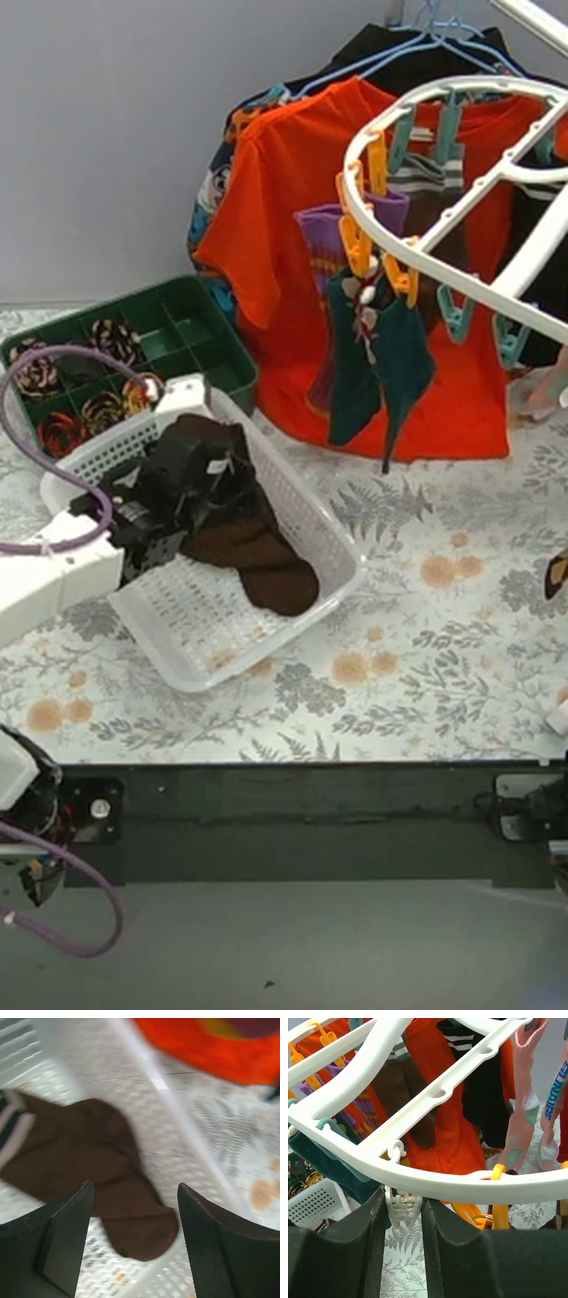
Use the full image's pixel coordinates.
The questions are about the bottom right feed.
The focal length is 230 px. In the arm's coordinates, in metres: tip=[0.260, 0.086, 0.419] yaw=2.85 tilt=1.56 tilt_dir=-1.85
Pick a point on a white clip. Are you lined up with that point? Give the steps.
White clip: at (404, 1204)
Going straight down, the gripper lands at: (404, 1190)
Error right in the image ≈ 0.005 m
Error up in the image ≈ -0.018 m
Image right, in the arm's axes = (cos(yaw), sin(yaw)) = (cos(2.85), sin(2.85)) = (-0.958, 0.287)
Image up, in the arm's axes = (-sin(yaw), cos(yaw)) = (-0.287, -0.958)
Move = error right × image right + error up × image up = 0.005 × (-0.958, 0.287) + (-0.018) × (-0.287, -0.958) = (0.000, 0.019) m
Goal = tip + move = (0.260, 0.086) + (0.000, 0.019) = (0.260, 0.105) m
Distance to move = √(0.000² + 0.019²) = 0.019 m
Lined up (within 0.02 m)? 0.019 < 0.02, so yes
